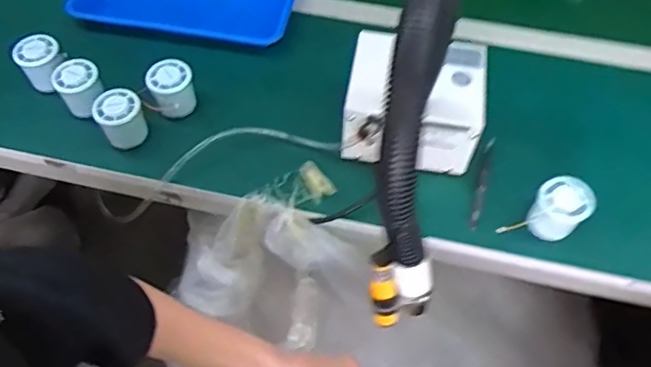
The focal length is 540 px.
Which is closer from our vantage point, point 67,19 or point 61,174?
point 61,174

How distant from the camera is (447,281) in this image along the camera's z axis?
2.712 feet

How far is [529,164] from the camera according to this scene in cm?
68.4

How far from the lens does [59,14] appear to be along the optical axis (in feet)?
2.743

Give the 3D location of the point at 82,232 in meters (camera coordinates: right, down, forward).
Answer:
(-0.647, 0.132, 1.447)

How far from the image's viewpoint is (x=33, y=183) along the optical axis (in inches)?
54.49

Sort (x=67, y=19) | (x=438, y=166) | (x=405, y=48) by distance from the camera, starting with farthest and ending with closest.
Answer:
(x=67, y=19), (x=438, y=166), (x=405, y=48)

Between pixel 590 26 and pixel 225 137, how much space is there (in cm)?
71.2

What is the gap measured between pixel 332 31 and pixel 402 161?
538 millimetres

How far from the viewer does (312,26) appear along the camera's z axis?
0.860 metres

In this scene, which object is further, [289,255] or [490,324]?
[490,324]

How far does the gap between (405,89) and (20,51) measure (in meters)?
0.604

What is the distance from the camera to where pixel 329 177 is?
719 mm

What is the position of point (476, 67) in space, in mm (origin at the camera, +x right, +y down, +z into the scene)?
(182, -140, 655)

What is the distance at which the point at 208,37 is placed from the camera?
0.815 meters

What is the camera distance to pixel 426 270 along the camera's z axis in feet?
1.365

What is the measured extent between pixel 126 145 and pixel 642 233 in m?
0.652

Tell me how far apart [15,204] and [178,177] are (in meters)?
0.924

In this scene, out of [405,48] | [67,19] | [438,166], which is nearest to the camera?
[405,48]

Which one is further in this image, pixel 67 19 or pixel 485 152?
pixel 67 19

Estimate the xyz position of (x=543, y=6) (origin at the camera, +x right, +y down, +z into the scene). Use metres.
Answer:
(0.391, -0.317, 0.974)

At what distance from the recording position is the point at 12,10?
2.947 ft

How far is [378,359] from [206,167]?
40.7 centimetres
